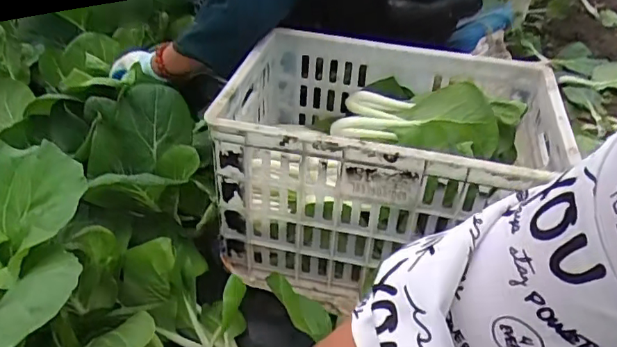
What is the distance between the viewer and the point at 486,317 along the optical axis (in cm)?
25.8

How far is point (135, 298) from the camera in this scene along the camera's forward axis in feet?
2.43

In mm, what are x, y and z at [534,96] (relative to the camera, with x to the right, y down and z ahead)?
(391, -134, 919)

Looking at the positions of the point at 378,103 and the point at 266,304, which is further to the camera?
the point at 378,103

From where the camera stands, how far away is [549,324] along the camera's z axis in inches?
9.37

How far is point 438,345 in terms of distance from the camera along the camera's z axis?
256 mm

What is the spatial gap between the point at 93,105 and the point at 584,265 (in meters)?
0.81

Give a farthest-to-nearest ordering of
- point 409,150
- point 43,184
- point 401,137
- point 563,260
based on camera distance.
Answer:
point 401,137, point 409,150, point 43,184, point 563,260

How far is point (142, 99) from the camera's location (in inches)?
35.94

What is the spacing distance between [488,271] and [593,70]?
1.70m

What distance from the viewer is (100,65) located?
1.07 meters

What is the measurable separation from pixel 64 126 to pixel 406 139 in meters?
0.59

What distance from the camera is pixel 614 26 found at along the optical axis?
2.12 metres

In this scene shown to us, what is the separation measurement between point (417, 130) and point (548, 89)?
0.23m

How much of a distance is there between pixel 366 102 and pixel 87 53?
573 millimetres

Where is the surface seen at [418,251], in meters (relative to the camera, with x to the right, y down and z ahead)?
(0.062, 0.044, 0.299)

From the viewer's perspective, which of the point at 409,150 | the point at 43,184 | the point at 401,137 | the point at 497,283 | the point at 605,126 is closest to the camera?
the point at 497,283

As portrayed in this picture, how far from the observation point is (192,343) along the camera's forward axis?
76.3 centimetres

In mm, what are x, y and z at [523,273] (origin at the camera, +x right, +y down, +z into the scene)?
(98, 46, 242)

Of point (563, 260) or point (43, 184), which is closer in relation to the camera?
point (563, 260)

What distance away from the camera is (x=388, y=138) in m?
0.91

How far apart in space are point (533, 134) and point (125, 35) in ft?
3.49
